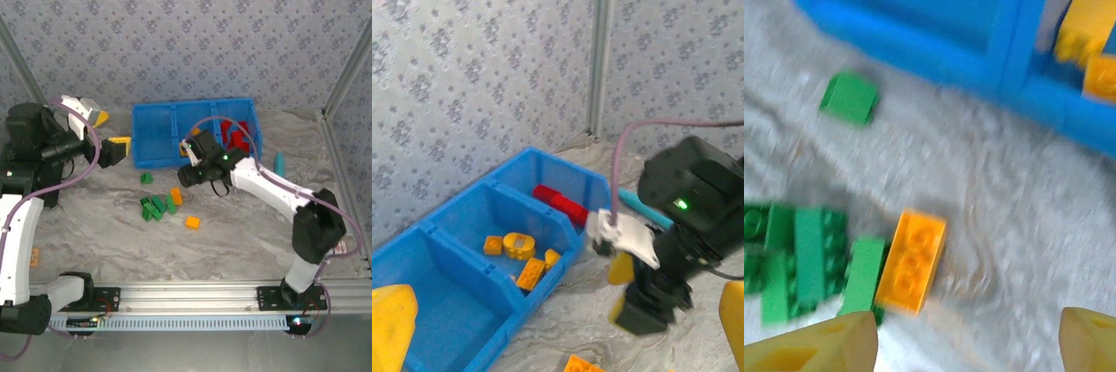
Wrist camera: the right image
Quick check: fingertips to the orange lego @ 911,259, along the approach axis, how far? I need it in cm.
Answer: 11.4 centimeters
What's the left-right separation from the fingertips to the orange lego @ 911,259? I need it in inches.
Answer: left by 1.5 inches
